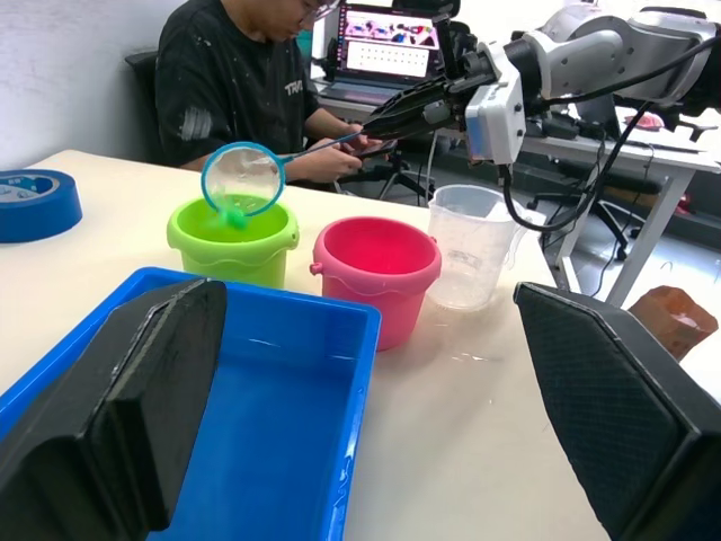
**Question:** Depth to pixel (251, 96), please.
**Answer:** 89.1 centimetres

**Question:** Which is closer to the camera if you compare pixel (605, 496) and pixel (106, 71)?
**Answer:** Pixel (605, 496)

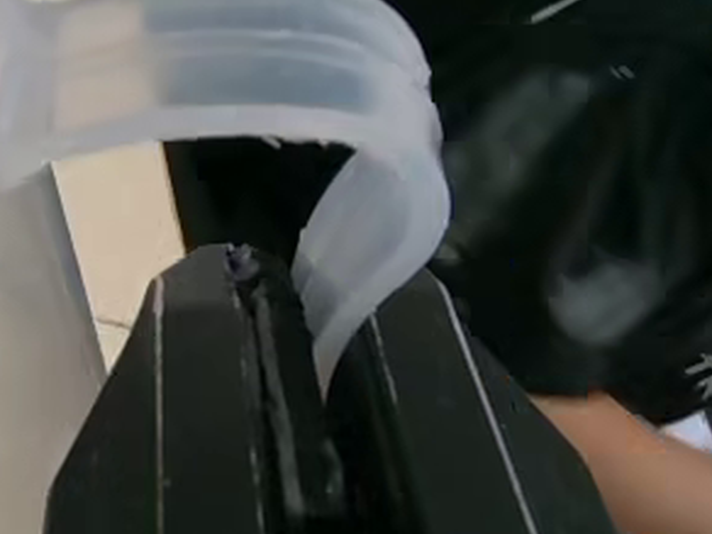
**Question:** Depth to pixel (674, 405), please.
**Answer:** 74.3 centimetres

**Question:** Which is closer to the camera if you compare pixel (571, 462) and pixel (581, 93)?
**Answer:** Pixel (571, 462)

